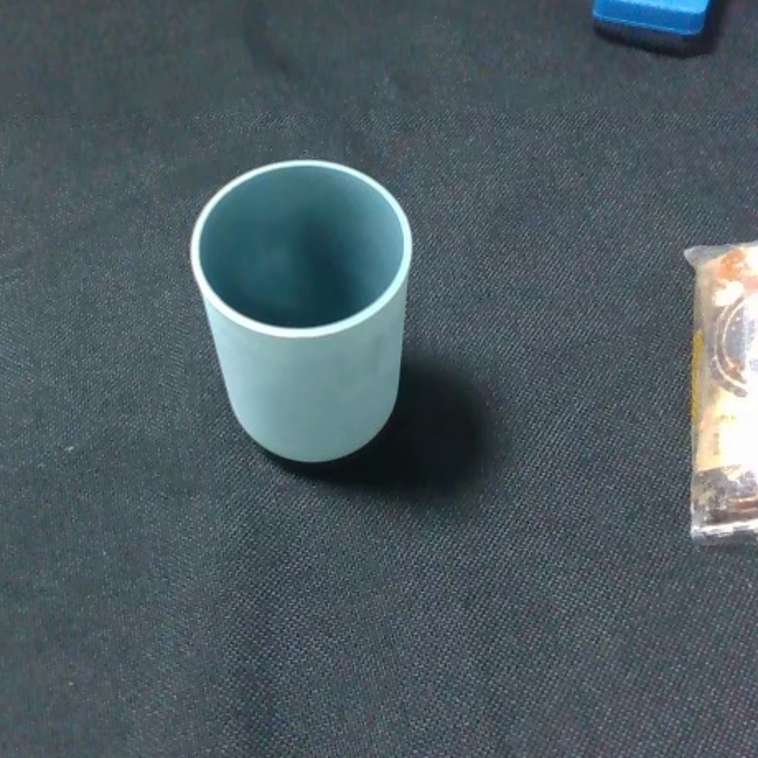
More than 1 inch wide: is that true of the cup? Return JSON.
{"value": true}

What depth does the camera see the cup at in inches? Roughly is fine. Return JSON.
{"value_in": 14}

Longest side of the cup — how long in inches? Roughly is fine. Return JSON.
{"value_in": 4}

